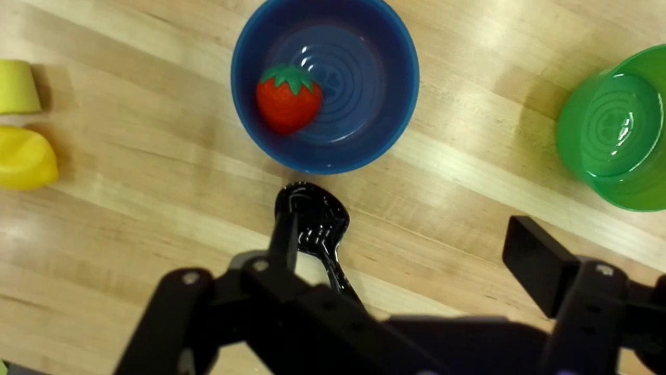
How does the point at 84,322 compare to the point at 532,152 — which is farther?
the point at 84,322

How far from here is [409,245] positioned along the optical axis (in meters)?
0.341

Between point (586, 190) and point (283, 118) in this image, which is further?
point (586, 190)

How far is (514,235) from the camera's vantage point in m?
0.152

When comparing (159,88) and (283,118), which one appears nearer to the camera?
(283,118)

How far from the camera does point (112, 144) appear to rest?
1.026 feet

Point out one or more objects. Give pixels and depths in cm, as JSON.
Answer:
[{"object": "yellow cylinder", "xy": [18, 86], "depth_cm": 27.7}, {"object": "blue bowl", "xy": [359, 89], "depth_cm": 28.6}, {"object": "black spoon-like utensil", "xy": [317, 213], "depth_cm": 30.3}, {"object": "strawberry", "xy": [289, 106], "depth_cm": 25.8}]

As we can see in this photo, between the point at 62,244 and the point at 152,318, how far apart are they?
1.015ft

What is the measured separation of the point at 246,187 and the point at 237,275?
0.217 meters

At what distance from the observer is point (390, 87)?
0.899 feet

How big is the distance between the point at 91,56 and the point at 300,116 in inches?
6.92

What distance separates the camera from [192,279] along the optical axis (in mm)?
103

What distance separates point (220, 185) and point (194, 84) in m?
0.083

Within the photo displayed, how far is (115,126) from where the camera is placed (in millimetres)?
309

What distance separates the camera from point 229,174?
321mm

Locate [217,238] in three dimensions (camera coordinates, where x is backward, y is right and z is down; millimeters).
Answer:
(-333, -101, 44)

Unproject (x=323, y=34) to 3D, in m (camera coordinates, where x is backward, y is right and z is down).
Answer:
(-0.278, -0.007, -0.111)

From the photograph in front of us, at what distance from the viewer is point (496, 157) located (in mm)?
324
